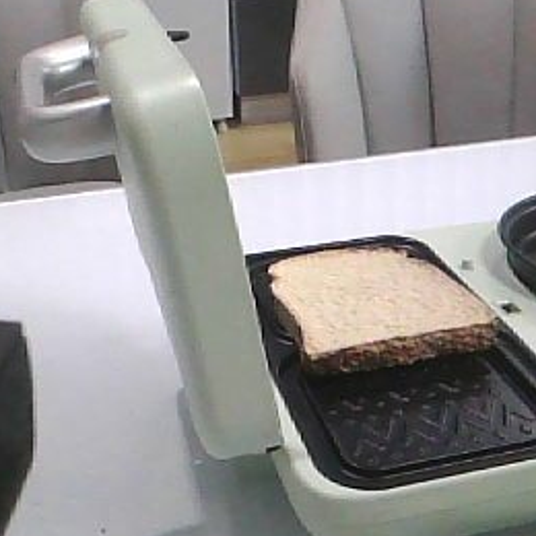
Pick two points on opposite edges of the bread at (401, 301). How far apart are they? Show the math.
Actual size ≈ 10.8 cm
Edge pixels: (280, 317), (473, 293)
Size in the image = √((473 - 280)² + (317 - 293)²) = 194 px
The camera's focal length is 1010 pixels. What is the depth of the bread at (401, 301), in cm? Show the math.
Distance from the camera = focal length × actual size / size in the image = 1010 × 10.8 / 194 = 56.2 cm
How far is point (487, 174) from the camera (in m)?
0.958
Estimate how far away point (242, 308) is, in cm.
38.2
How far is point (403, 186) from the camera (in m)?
0.927
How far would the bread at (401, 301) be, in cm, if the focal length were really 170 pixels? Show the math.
Distance from the camera = focal length × actual size / size in the image = 170 × 10.8 / 194 = 9.5 cm
